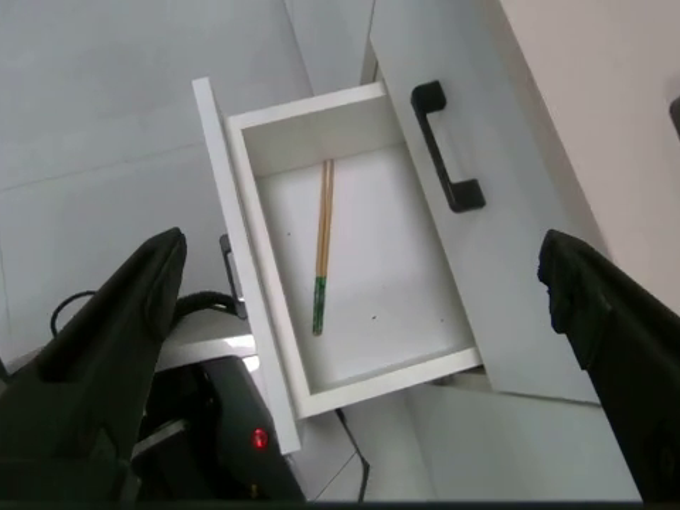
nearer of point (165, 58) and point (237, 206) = point (237, 206)
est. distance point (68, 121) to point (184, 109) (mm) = 281
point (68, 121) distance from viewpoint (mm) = 1067
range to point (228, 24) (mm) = 1098
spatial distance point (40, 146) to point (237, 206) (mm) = 886
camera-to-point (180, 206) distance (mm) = 1007
